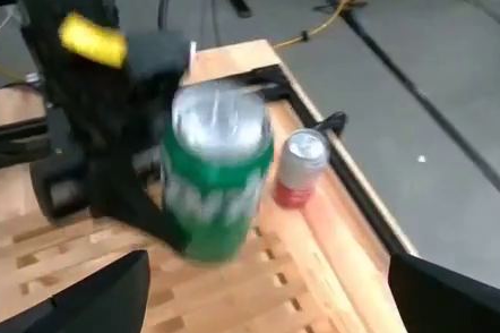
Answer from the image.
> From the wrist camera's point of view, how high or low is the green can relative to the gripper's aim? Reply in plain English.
To line the gripper up with the green can in its own frame, it must move 0.6 in up.
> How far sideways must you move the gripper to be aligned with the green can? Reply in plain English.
With respect to the gripper tips, the lateral displacement of the green can is 1.0 in to the left.
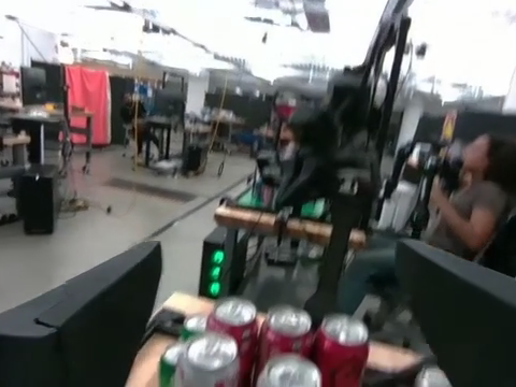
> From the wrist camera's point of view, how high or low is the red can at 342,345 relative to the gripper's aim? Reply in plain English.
To line the gripper up with the red can at 342,345 in its own frame, it must move 9.5 in down.
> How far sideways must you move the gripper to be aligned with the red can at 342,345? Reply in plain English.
With respect to the gripper tips, the lateral displacement of the red can at 342,345 is 3.7 in to the right.
